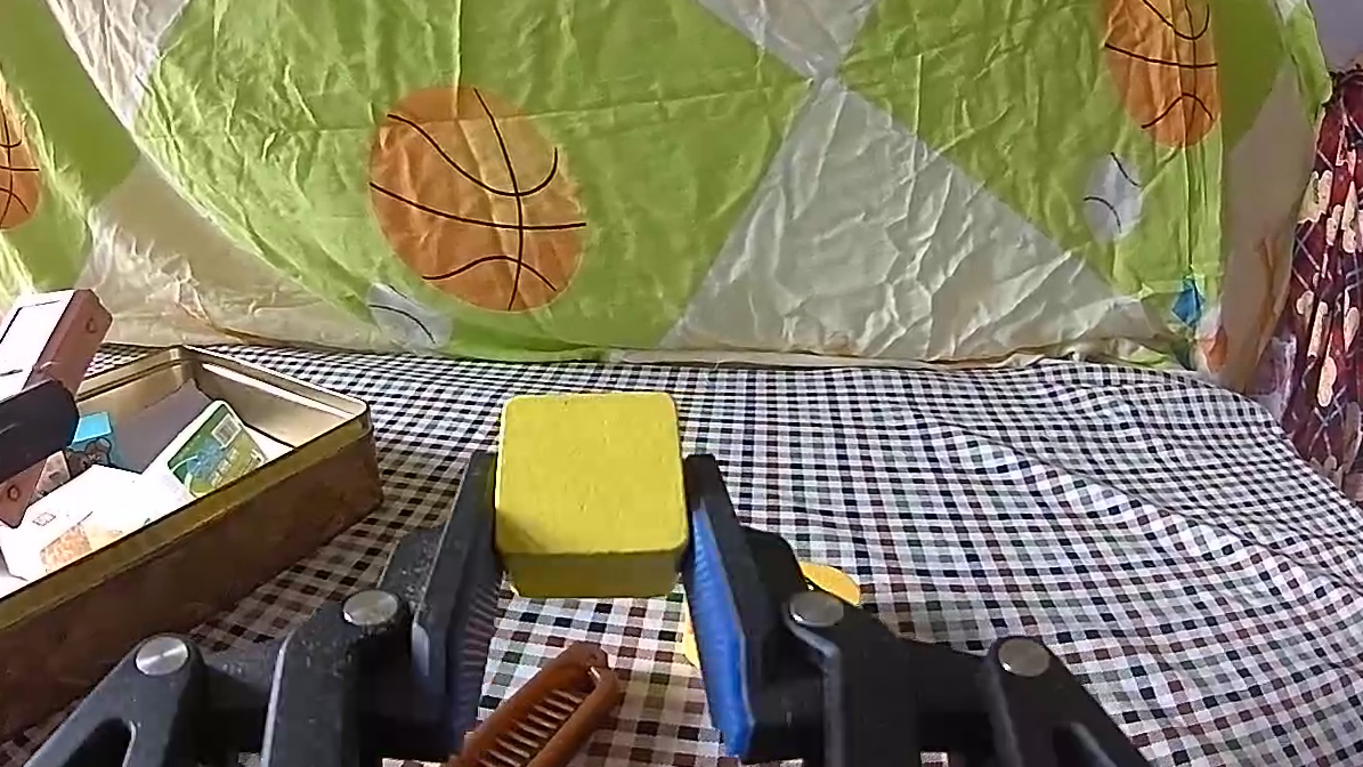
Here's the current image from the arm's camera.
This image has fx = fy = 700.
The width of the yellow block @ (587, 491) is 2.9 cm.
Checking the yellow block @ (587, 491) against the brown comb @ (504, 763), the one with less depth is the yellow block.
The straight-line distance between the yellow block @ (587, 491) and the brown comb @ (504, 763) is 12.9 cm.
